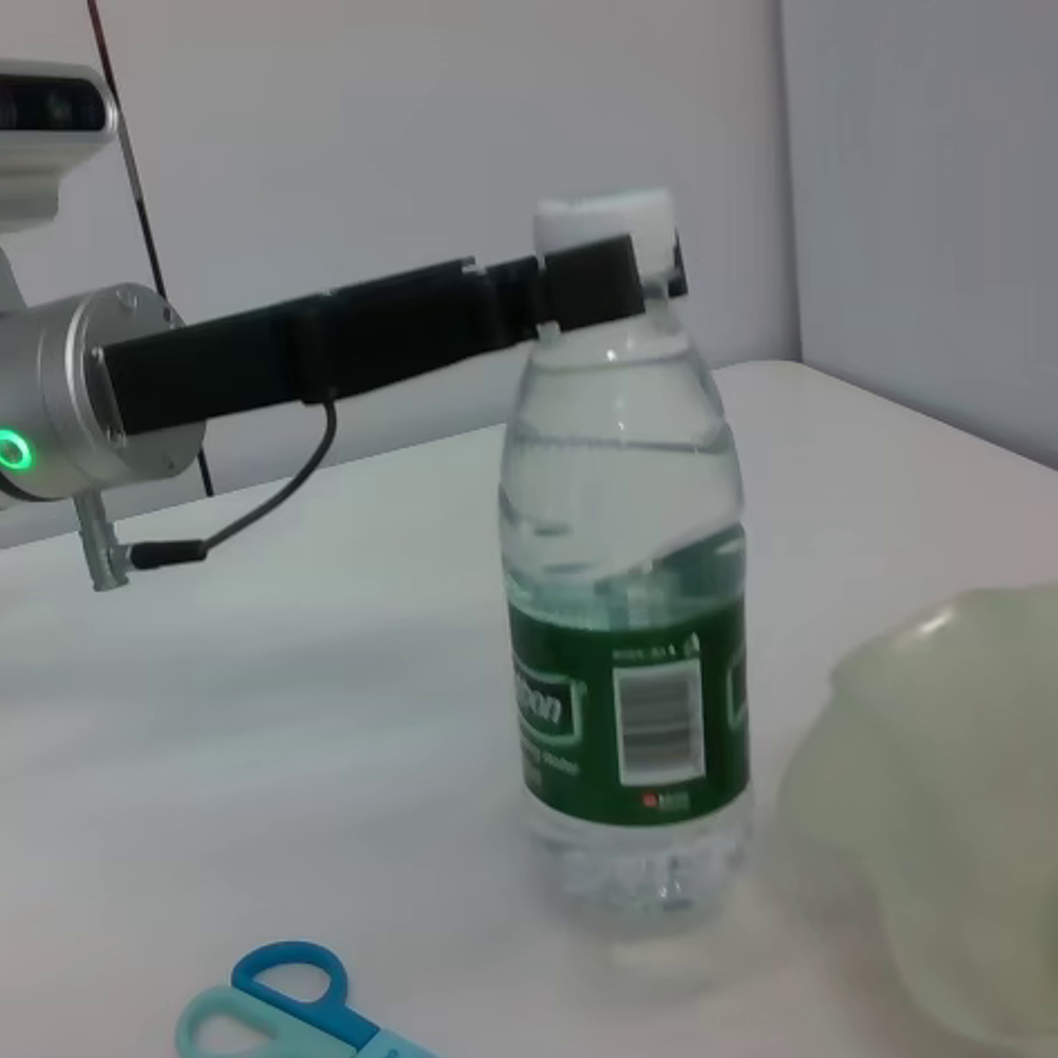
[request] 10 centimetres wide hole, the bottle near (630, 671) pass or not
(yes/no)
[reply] Yes
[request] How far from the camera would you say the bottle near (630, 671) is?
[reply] 12.7 inches
